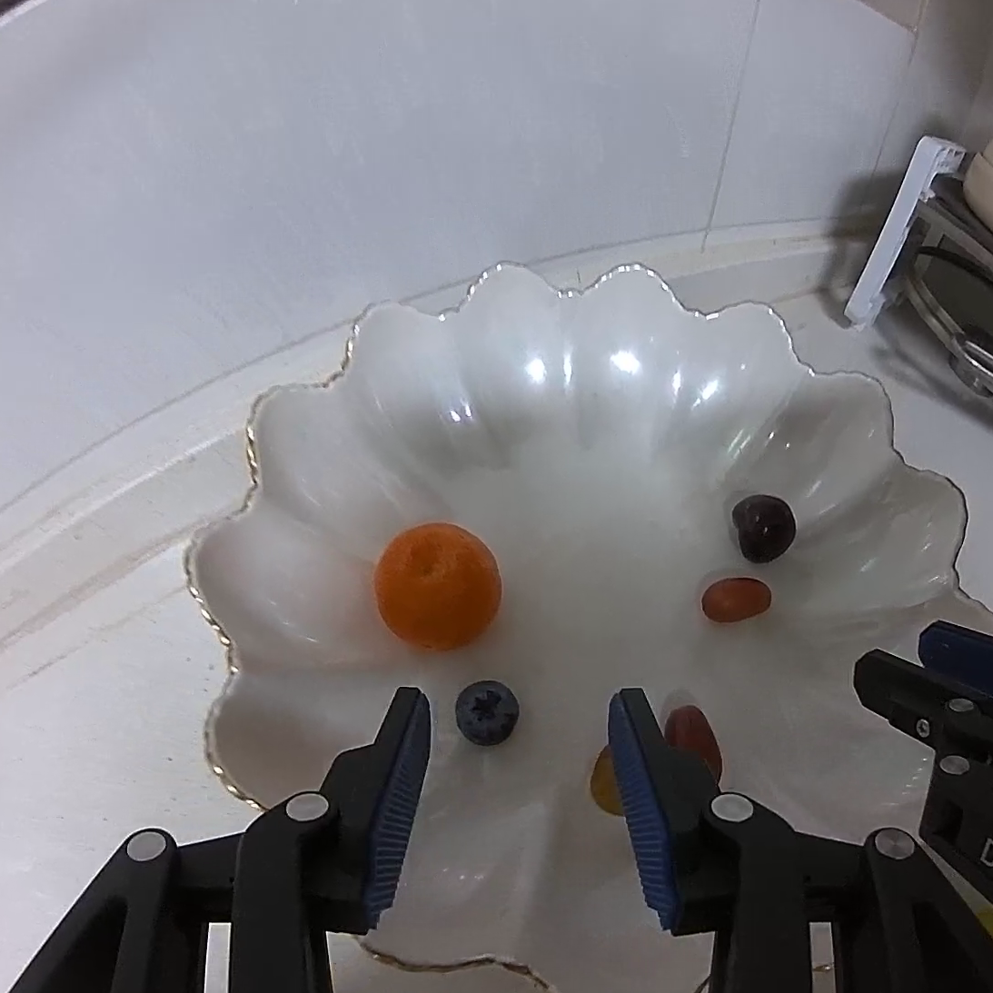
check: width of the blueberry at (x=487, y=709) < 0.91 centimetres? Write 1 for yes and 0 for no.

0

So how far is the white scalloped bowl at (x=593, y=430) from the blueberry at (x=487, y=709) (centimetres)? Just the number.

14.1

